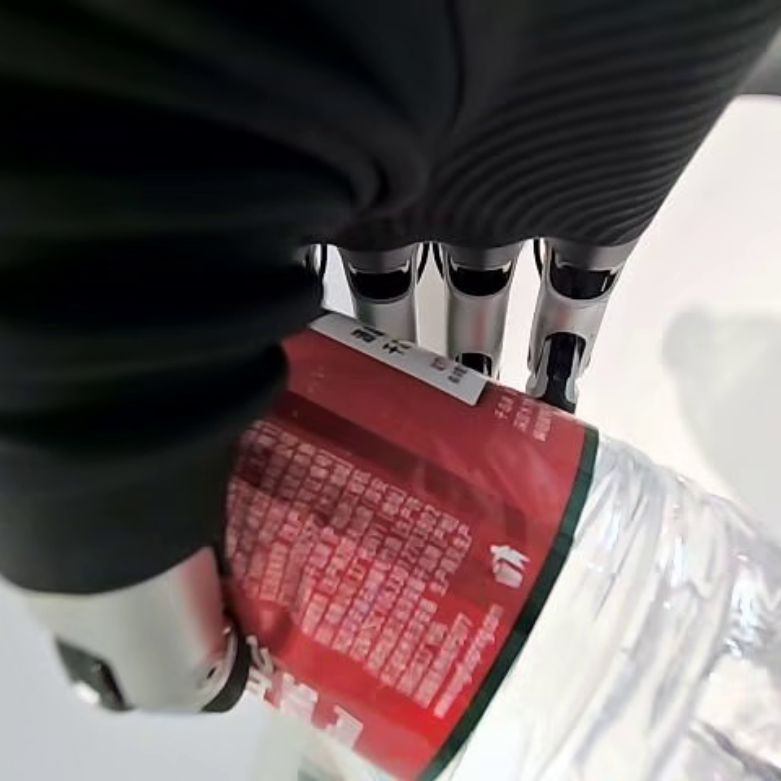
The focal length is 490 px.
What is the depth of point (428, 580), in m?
0.082
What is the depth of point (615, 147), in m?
0.064
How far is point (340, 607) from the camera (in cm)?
8.3
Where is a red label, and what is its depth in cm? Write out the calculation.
Pixel: (397, 544)
Opposite edges: (307, 718), (449, 396)
Apparent size = sqrt((449 - 307)^2 + (718 - 396)^2) = 352 px
Physical size ≈ 6.3 cm
Distance = focal length * physical size / apparent size = 490 * 6.3 / 352 = 8.8 cm
